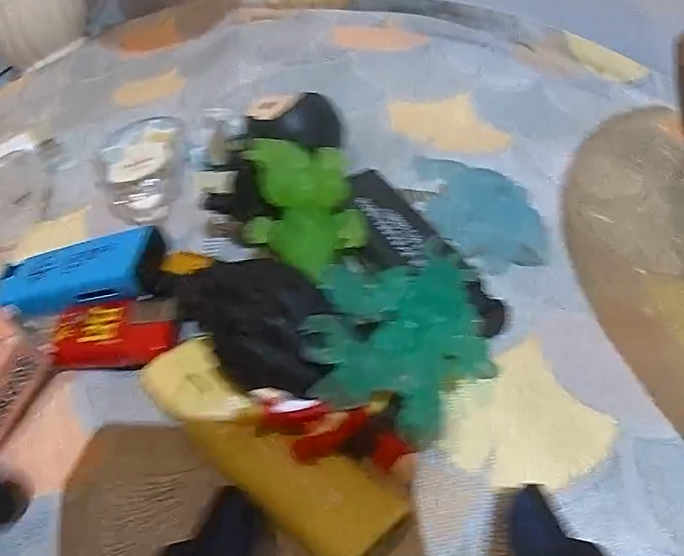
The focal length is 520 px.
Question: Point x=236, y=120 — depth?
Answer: 20.3 centimeters

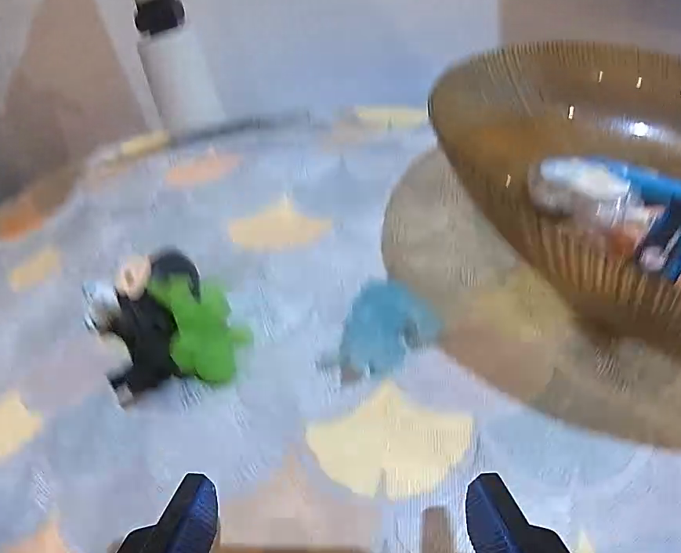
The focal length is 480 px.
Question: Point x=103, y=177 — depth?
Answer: 34.6 centimeters

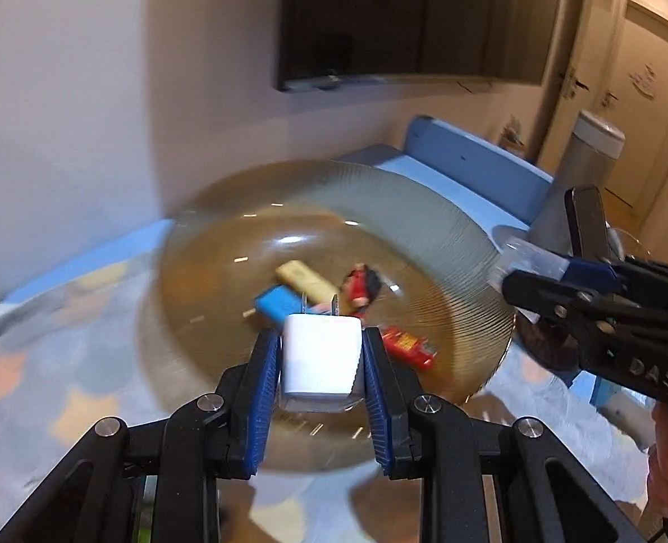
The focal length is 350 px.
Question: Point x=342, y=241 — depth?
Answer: 35.2 centimeters

